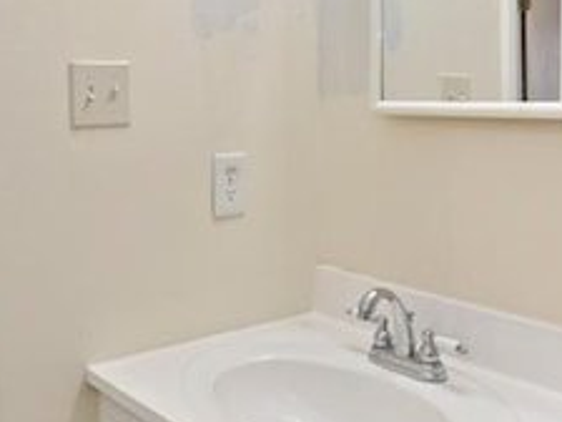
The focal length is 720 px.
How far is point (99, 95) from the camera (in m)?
1.25
